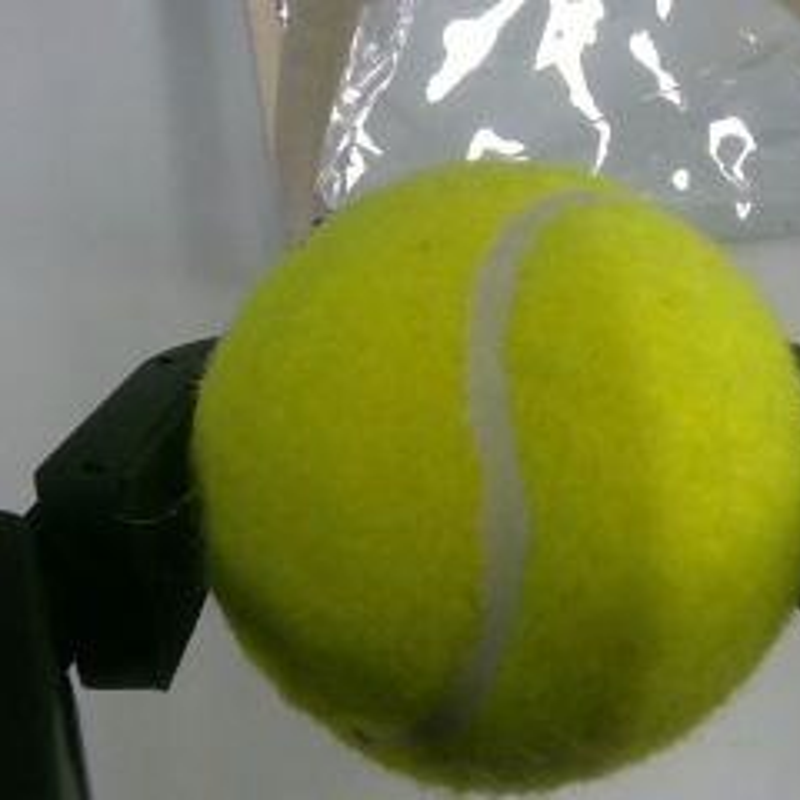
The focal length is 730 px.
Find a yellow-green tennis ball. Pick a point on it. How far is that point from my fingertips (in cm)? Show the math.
Where the fingertips would meet: pixel (486, 441), depth ~ 11.2 cm
Yellow-green tennis ball: pixel (505, 448), depth ~ 6.2 cm
Ahead = object depth - fingertip depth = 6.2 - 11.2 = -5.0 cm
Right of the fingertips ~ -0.2 cm
Down from the fingertips ~ -0.2 cm
Total distance = sqrt(ahead**2 + right**2 + down**2) = sqrt((-5.0)**2 + (-0.2)**2 + (-0.2)**2) = 5.0 cm
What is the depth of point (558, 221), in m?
0.074
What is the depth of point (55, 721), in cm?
5.1
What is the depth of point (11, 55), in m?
0.268
